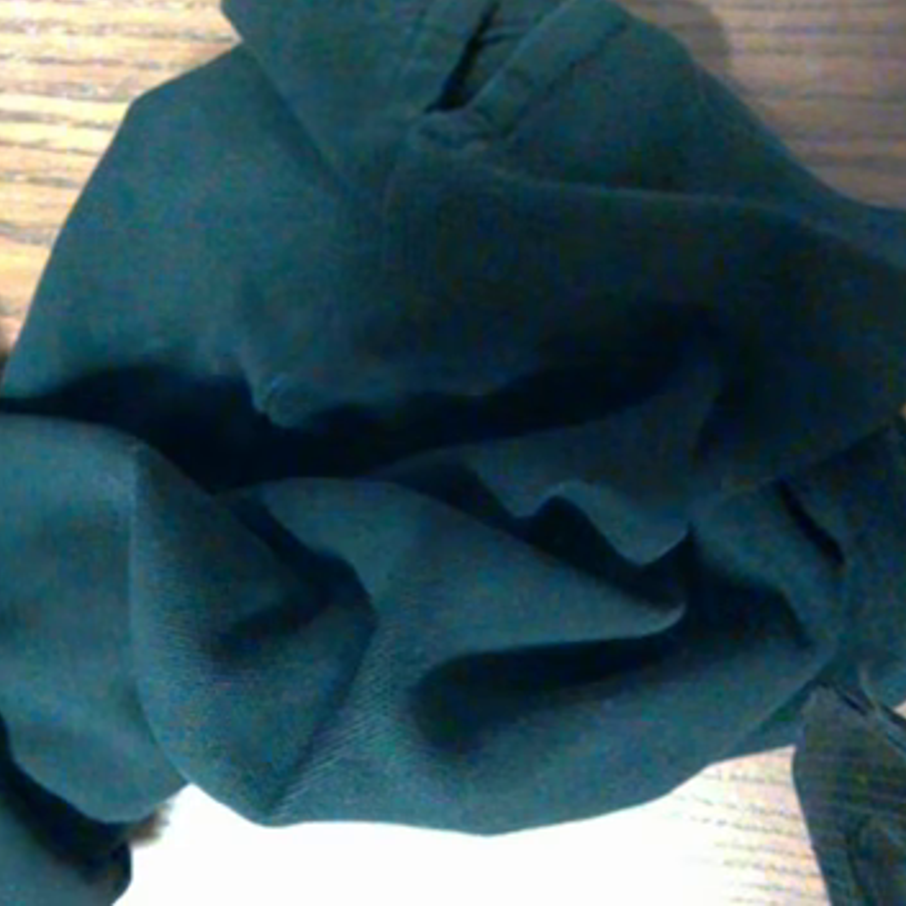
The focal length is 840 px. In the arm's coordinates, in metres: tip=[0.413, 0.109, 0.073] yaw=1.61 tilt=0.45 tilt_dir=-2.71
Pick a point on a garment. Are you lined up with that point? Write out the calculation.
Garment: pixel (427, 517)
Going straight down, the gripper lands at: (430, 660)
Error right in the picture ≈ -0.002 m
Error up in the picture ≈ 0.022 m
Picture right, in the arm's axes = (cos(yaw), sin(yaw)) = (cos(1.61), sin(1.61)) = (-0.039, 0.999)
Picture up, in the arm's axes = (-sin(yaw), cos(yaw)) = (-0.999, -0.039)
Move = error right * picture right + error up * picture up = -0.002 * (-0.039, 0.999) + 0.022 * (-0.999, -0.039) = (-0.022, -0.003) m
New position = tip + move = (0.413, 0.109) + (-0.022, -0.003) = (0.391, 0.106) m
Length of the move = sqrt((-0.022)^2 + (-0.003)^2) = 0.022 m
Lined up (within 0.02 m)? 0.022 >= 0.02, so no
